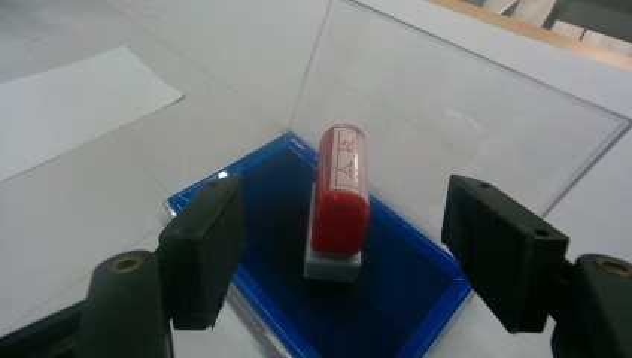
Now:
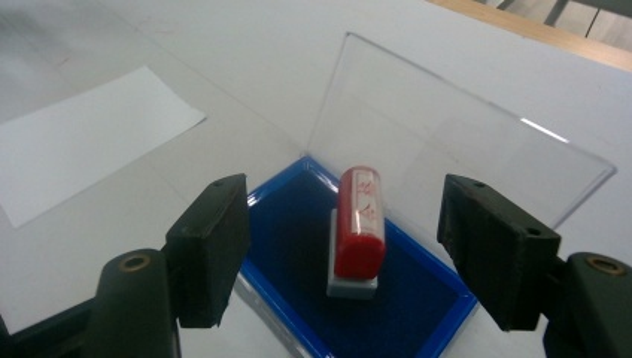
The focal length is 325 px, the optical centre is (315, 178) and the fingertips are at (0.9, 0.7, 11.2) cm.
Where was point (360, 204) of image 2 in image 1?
[341, 161]
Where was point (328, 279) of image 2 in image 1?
[305, 257]
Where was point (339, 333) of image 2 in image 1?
[315, 318]
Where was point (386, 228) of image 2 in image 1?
[371, 203]
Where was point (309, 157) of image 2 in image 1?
[291, 134]
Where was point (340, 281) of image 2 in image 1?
[318, 258]
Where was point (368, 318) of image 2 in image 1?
[350, 302]
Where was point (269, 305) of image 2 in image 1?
[238, 288]
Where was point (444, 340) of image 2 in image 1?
[436, 329]
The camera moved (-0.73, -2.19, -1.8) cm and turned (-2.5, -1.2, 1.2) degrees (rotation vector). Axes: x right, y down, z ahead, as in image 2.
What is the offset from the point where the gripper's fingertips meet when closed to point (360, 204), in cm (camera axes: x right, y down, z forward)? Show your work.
In image 1: (341, 161)
Lens distortion: small
With the camera's turn undone = (341, 161) rotated by (2.5, 1.2, -1.2) degrees = (347, 146)
Parallax in y = 146 - 204 = -58 px
Pixels from centre = 146 - 178 = -32 px
Depth = (focal length * move down - pixels from centre * move ahead) / parallax = (325 * (-2.19) - (-32) * (-1.8)) / (-58) = (-711.75 - 57.6) / (-58) = -769.35 / (-58) = 13.3 cm
Right of the camera = (x - centre x) * depth / focal length = (360 - 315) * 13.3 / 325 = 1.8 cm
Down from the camera = (y - centre y) * depth / focal length = (204 - 178) * 13.3 / 325 = 1.1 cm
From the fingertips = (right, down, depth) - fingertips = (1.8, 1.1, 13.3) - (0.9, 0.7, 11.2) = (0.9, 0.4, 2.1) cm
Would the fingertips close on that exact spot? no
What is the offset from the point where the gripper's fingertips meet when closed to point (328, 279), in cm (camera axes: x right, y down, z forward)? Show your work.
In image 1: (305, 257)
Lens distortion: small
With the camera's turn undone = (305, 257) rotated by (2.5, 1.2, -1.2) degrees = (313, 242)
Parallax in y = 242 - 279 = -37 px
Pixels from centre = 242 - 178 = 64 px
Depth = (focal length * move down - pixels from centre * move ahead) / parallax = (325 * (-2.19) - 64 * (-1.8)) / (-37) = (-711.75 - (-115.2)) / (-37) = -596.55 / (-37) = 16.1 cm
Right of the camera = (x - centre x) * depth / focal length = (328 - 315) * 16.1 / 325 = 0.6 cm
Down from the camera = (y - centre y) * depth / focal length = (279 - 178) * 16.1 / 325 = 5.0 cm
From the fingertips = (right, down, depth) - fingertips = (0.6, 5.0, 16.1) - (0.9, 0.7, 11.2) = (-0.3, 4.3, 4.9) cm
Would the fingertips close on that exact spot? no
